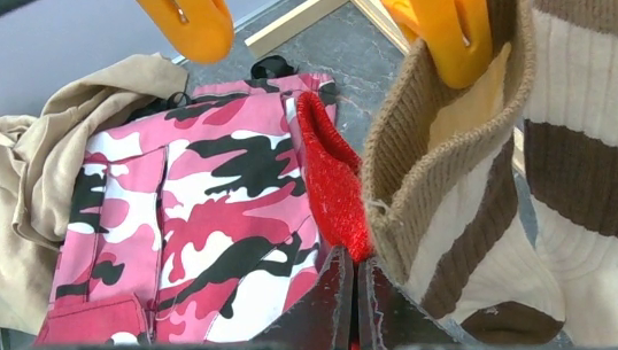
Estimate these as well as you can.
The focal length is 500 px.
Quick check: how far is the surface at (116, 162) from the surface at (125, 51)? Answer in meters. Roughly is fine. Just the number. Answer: 0.23
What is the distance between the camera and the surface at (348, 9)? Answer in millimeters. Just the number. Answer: 587
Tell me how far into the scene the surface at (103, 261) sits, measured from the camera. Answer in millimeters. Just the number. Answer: 475
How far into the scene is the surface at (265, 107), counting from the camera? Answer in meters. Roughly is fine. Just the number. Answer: 0.48
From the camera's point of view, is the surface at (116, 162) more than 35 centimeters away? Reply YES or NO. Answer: YES
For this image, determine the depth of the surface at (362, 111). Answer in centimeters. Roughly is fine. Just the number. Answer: 51
